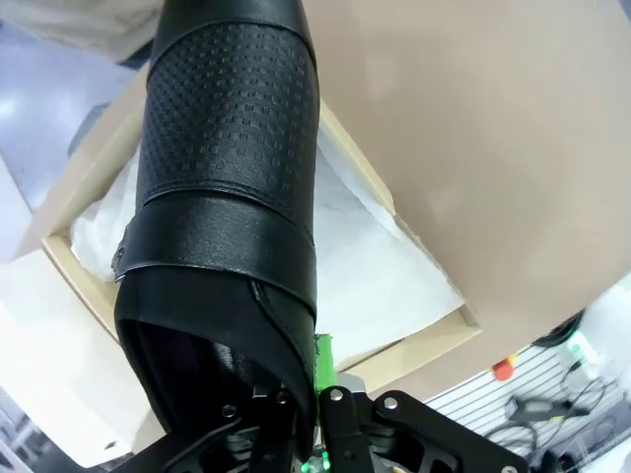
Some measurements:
Relative to the spot at x=395, y=207, how far back does the spot at x=528, y=411 sit? Measure in cm. Reply in plain English.
Answer: Looks like 20.4 cm.
Relative to the spot at x=303, y=190, how far back does the spot at x=510, y=209 sit? Measure in cm. Reply in plain English.
Answer: Looks like 25.8 cm.
Relative to the spot at x=285, y=199, how far back does the spot at x=586, y=121 sit? Measure in cm. Reply in plain English.
Answer: Looks like 21.2 cm.
What's the camera's distance to the spot at x=270, y=217? Measure in cm. Reply in plain English.
Answer: Close to 10.3 cm.
How far is the spot at x=285, y=199 located from the spot at x=303, y=190? Measure in cm. Reply in plain English.
Answer: About 1.1 cm apart.
